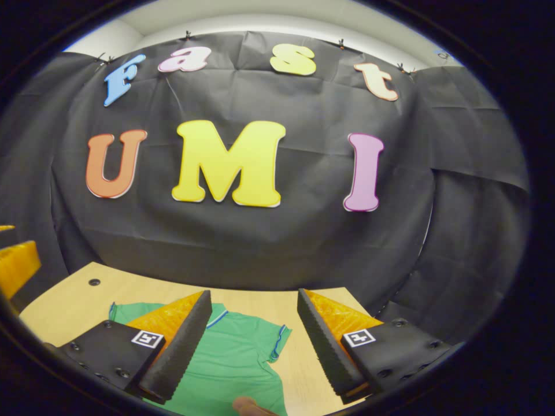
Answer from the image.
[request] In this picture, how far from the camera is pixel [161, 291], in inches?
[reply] 19.2 inches from the camera.
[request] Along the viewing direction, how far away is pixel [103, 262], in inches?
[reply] It's about 19.5 inches away.
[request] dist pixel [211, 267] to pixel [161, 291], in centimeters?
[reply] Around 21.5 centimeters.
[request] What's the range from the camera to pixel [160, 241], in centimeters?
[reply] Estimated at 54.8 centimeters.
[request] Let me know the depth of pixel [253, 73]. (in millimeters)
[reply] Maybe 561 millimeters.
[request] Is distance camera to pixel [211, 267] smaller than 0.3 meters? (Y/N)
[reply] N
